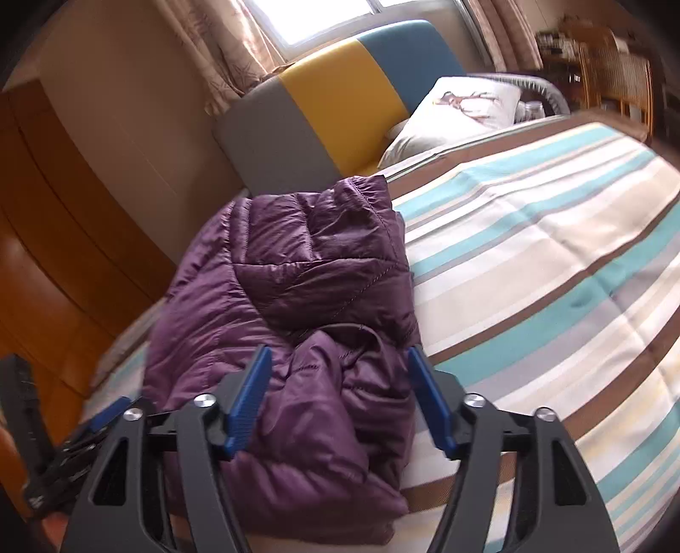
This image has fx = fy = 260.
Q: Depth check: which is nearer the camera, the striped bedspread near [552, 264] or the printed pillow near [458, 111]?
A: the striped bedspread
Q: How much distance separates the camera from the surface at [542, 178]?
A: 0.214 m
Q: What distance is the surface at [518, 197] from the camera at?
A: 0.216 m
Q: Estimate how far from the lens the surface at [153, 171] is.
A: 1.181 m
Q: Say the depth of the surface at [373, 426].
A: 0.111 m
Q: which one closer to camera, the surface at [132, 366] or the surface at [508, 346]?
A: the surface at [508, 346]
